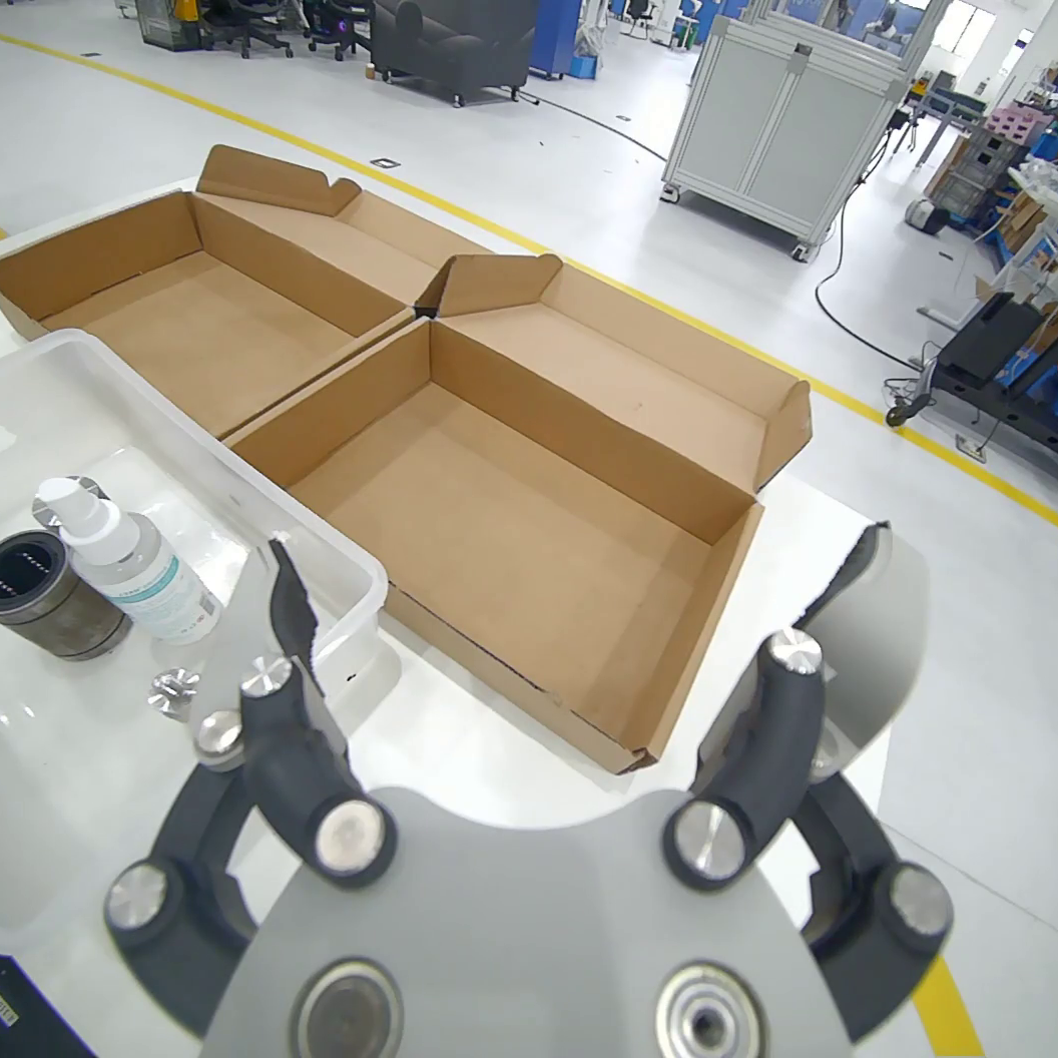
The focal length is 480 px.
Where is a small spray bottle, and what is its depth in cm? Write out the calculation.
Pixel: (129, 567)
Opposite edges: (97, 591), (154, 524)
Apparent size = sqrt((154 - 97)**2 + (591 - 524)**2) = 88 px
Actual size ~ 4.3 cm
Distance from the camera = focal length * actual size / apparent size = 480 * 4.3 / 88 = 23.5 cm
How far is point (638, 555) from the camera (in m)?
0.389
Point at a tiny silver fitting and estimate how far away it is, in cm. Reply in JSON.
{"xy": [170, 690], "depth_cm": 25.7}
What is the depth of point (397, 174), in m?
2.170
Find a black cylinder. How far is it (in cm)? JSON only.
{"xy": [38, 595], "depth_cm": 23.1}
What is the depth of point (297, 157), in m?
2.103
